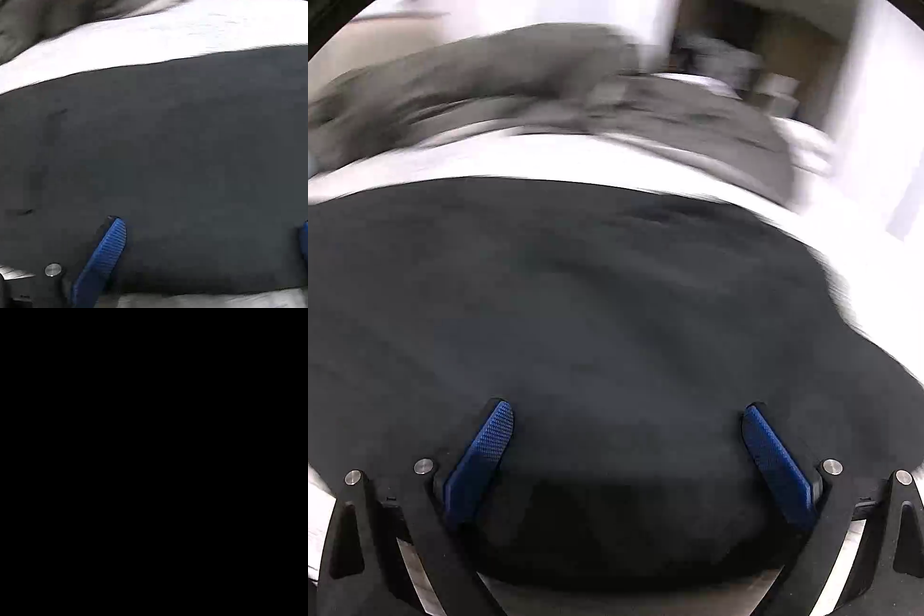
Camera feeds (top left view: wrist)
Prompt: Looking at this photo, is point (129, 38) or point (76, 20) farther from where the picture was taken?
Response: Point (76, 20) is further.

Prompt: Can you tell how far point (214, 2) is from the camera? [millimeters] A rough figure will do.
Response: About 490 mm from the camera.

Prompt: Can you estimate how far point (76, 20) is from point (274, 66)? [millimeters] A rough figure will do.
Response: Somewhere around 478 mm.

